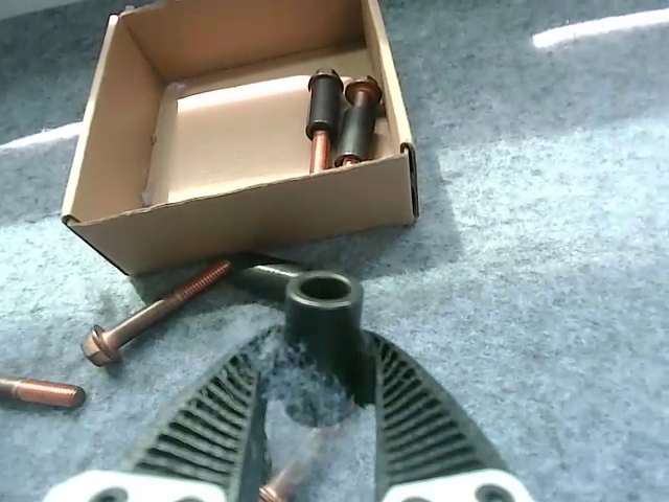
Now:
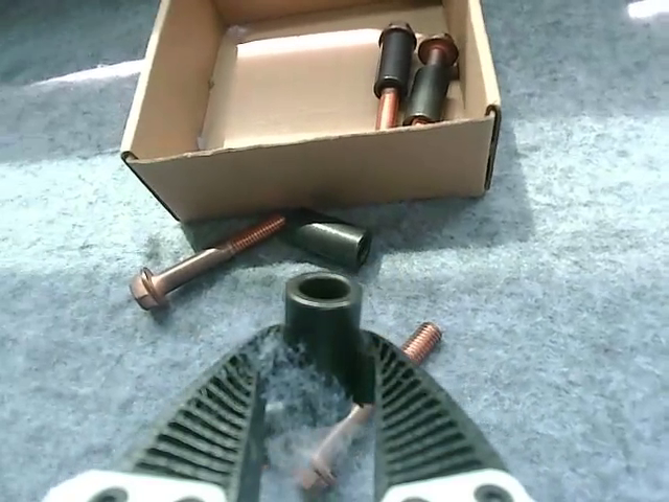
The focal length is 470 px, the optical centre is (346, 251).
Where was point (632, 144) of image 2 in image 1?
[545, 163]
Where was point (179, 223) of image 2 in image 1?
[128, 277]
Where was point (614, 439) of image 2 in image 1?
[547, 439]
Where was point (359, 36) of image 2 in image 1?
[291, 83]
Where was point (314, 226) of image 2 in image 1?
[257, 268]
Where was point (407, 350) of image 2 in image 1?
hidden
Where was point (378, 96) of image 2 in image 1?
[311, 139]
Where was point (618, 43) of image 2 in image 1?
[525, 71]
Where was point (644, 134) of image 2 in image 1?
[554, 152]
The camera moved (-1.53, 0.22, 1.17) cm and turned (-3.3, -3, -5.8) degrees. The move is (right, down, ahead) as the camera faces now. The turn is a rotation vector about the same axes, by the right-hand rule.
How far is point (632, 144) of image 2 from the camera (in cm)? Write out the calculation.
Match in image 1: (545, 163)
Lens distortion: small
With the camera's turn undone = (545, 163) rotated by (3.3, 3, 5.8) degrees = (587, 155)
Disparity in x = 587 − 632 = -45 px
Pixels from centre = 587 − 346 = 241 px
Depth = (focal length × move right − pixels from centre × move ahead) ÷ disparity = (470 × (-1.53) − 241 × 1.17) ÷ (-45) = (-719.1 − 281.97) ÷ (-45) = -1001.07 ÷ (-45) = 22.2 cm
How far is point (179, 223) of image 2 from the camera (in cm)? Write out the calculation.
Match in image 1: (128, 277)
Lens distortion: small
With the camera's turn undone = (128, 277) rotated by (3.3, 3, 5.8) degrees = (157, 229)
Disparity in x = 157 − 179 = -22 px
Pixels from centre = 157 − 346 = -189 px
Depth = (focal length × move right − pixels from centre × move ahead) ÷ disparity = (470 × (-1.53) − (-189) × 1.17) ÷ (-22) = (-719.1 − (-221.13)) ÷ (-22) = -497.97 ÷ (-22) = 22.6 cm
